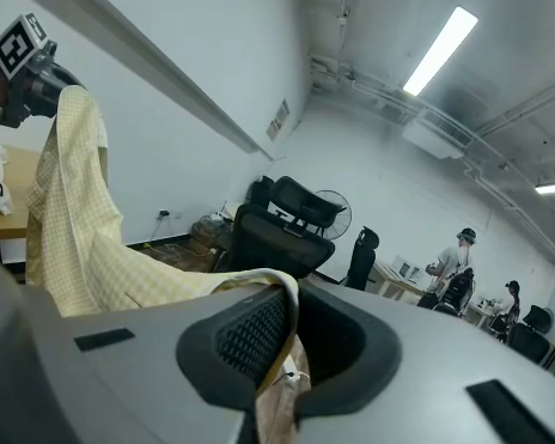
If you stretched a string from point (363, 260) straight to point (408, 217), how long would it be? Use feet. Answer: 6.6
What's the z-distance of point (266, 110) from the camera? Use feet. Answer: 6.5
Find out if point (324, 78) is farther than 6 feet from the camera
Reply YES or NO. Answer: YES
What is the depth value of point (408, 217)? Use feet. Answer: 9.2
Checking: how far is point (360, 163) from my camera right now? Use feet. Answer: 9.5
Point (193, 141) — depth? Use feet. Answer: 5.0
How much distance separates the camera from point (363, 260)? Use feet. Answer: 5.2
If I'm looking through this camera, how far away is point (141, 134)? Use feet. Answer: 3.5
